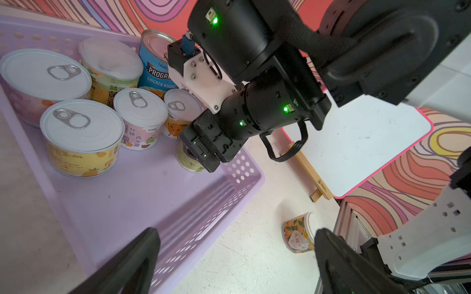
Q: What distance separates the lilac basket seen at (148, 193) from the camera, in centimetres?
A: Around 25.3 centimeters.
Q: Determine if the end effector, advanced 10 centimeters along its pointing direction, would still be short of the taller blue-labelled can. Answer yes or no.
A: yes
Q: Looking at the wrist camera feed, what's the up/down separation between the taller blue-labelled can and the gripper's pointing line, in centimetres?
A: Around 4.9 centimeters up, I think.
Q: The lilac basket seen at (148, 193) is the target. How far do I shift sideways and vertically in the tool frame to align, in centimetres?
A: It's 13.6 centimeters to the left and 8.9 centimeters down.
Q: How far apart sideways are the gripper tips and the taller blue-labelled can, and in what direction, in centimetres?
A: 14.0 centimeters to the left.
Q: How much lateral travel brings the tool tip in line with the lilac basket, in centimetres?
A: About 13.6 centimeters to the left, I think.
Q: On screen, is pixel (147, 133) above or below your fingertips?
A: In the image, pixel (147, 133) is above the fingertips.
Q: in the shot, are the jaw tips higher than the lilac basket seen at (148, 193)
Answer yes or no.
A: No.
